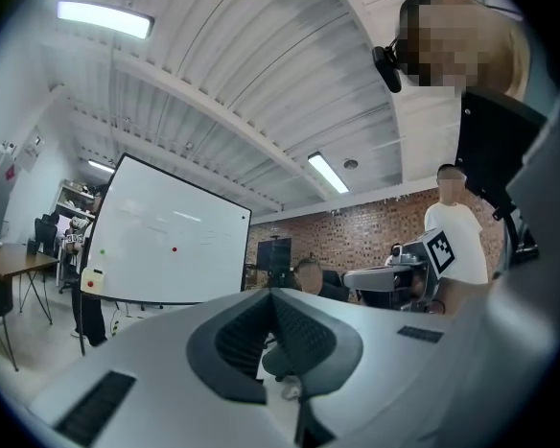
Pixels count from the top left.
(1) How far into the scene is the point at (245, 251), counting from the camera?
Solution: about 176.6 cm
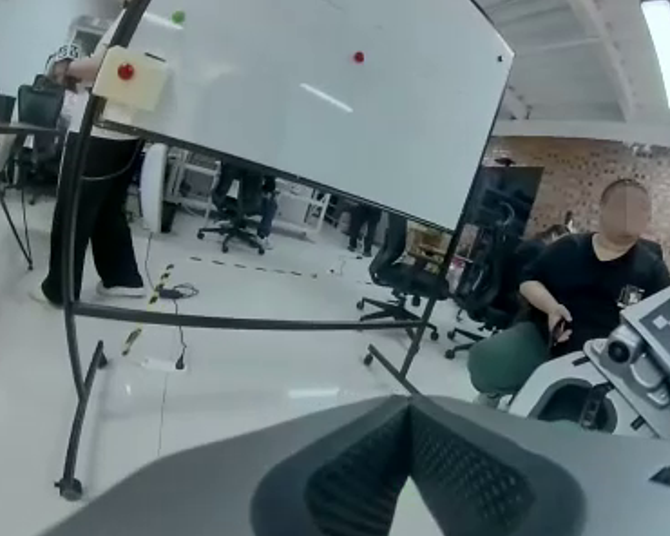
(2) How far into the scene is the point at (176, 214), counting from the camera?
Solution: about 386.1 cm
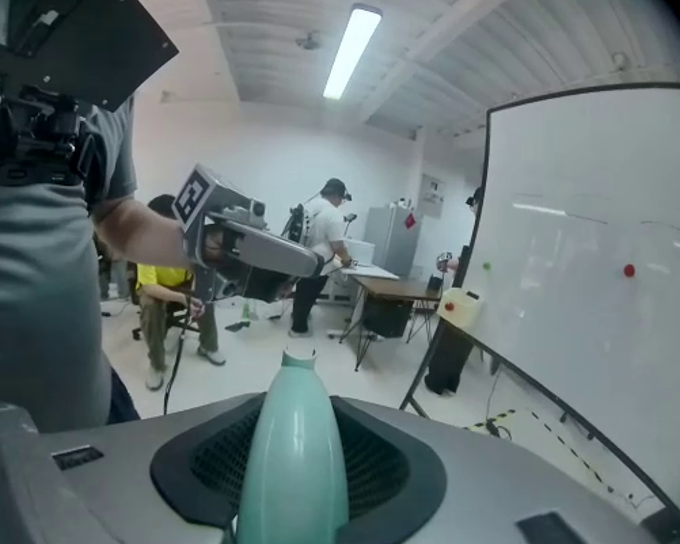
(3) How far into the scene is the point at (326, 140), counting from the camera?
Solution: about 335.6 cm
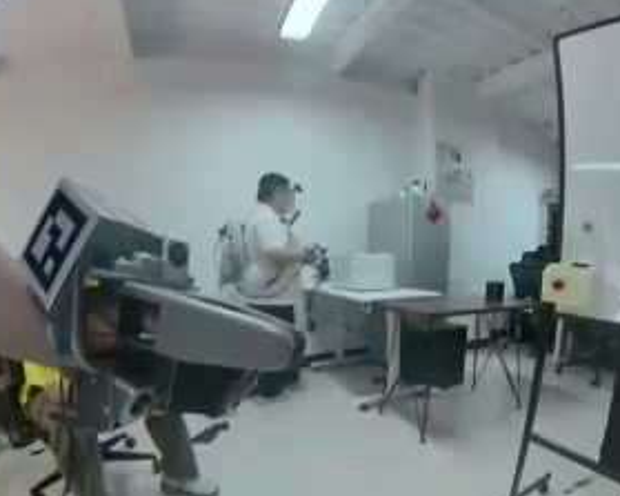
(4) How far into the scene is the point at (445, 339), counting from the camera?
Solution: about 288.0 cm
